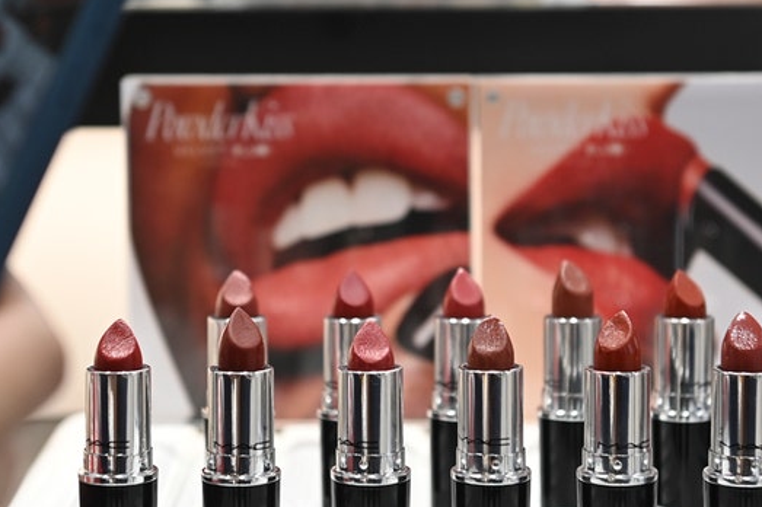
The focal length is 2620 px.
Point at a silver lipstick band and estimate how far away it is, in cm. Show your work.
Position in the image: (370, 427)
Edges: (370, 372), (370, 484)
Size in the image = 484 - 372 = 112 px
Actual size: about 2.9 cm
Distance from the camera = focal length * actual size / size in the image = 2620 * 2.9 / 112 = 67.8 cm
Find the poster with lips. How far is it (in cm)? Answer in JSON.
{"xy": [461, 207], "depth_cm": 82.1}
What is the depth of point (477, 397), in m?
0.663
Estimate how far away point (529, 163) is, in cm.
81.4
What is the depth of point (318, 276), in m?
0.823
